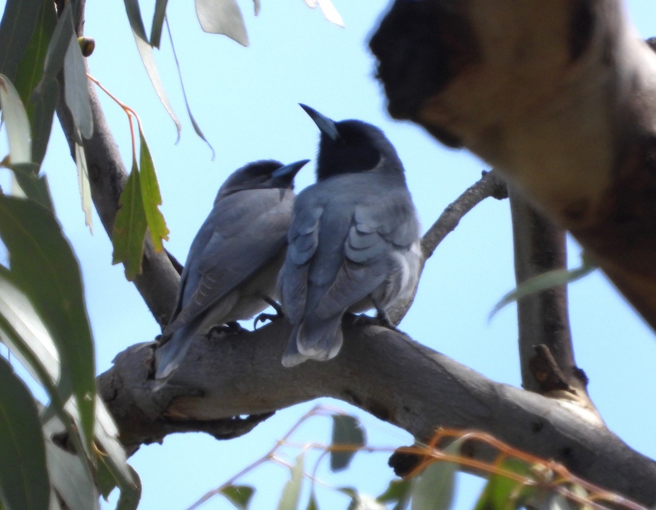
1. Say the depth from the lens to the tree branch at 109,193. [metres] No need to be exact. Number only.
0.75
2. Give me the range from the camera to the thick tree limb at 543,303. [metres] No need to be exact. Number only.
0.66
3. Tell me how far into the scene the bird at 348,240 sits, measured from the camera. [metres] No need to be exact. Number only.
0.75
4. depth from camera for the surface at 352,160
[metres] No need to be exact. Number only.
0.94
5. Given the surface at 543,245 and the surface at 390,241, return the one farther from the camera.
surface at 390,241
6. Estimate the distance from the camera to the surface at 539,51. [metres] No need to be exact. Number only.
0.40
